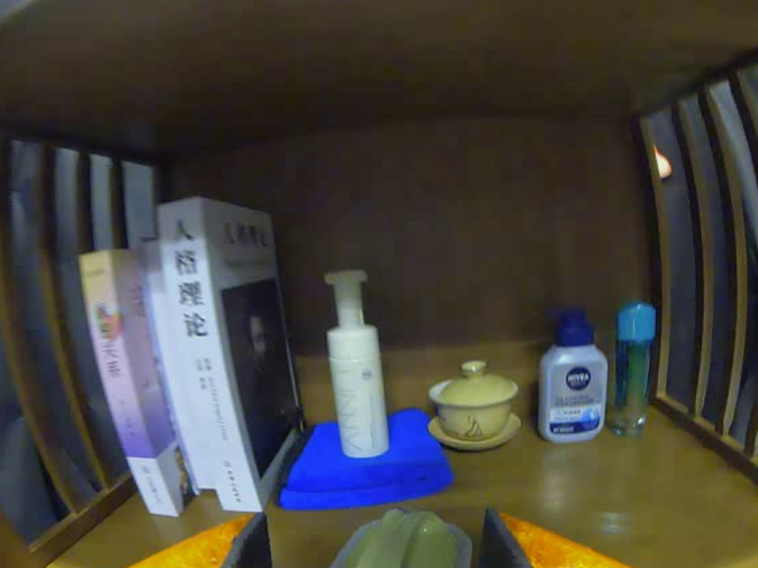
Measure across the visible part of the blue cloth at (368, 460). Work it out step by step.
Real span: about 12.7 cm
Endpoints: (289, 474), (442, 448)
Span in pixels = sqrt((442 - 289)^2 + (474 - 448)^2) = 155 px
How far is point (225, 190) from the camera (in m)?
0.426
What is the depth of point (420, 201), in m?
0.420
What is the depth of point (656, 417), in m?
0.390
